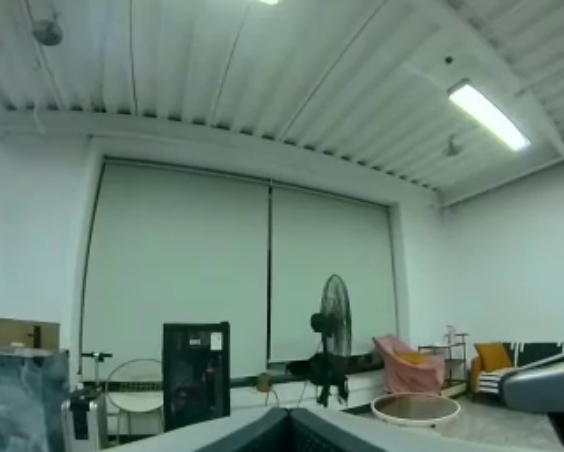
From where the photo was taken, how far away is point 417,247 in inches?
134.84

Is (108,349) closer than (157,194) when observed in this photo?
Yes

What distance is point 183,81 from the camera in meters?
2.144

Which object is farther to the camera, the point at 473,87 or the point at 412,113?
the point at 412,113

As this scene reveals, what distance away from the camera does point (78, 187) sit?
209.8 cm

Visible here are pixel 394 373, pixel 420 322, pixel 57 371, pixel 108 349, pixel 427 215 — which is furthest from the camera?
pixel 427 215

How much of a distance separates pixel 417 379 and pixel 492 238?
2.242 m

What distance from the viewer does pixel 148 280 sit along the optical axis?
228.1 centimetres

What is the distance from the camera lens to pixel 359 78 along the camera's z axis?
2107 mm

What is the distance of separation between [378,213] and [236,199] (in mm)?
1981

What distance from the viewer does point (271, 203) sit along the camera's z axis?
3.030 metres

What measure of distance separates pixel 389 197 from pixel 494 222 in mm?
1517

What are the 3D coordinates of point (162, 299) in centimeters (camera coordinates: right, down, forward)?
(-112.0, 65.8, 227.3)

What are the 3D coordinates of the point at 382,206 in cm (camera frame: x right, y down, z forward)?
(142.1, -30.3, 368.1)

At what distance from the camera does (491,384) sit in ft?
6.907

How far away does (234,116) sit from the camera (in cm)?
259.8

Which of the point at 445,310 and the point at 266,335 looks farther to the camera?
the point at 445,310

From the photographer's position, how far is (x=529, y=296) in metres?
2.380

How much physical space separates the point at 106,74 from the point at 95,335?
2.242 metres

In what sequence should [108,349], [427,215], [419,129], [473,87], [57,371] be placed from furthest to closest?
[427,215] → [419,129] → [108,349] → [473,87] → [57,371]

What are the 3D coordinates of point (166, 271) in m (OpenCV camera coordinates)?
(-1.102, 0.407, 2.368)

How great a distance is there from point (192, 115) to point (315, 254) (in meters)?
1.972

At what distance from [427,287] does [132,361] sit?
363.4 centimetres
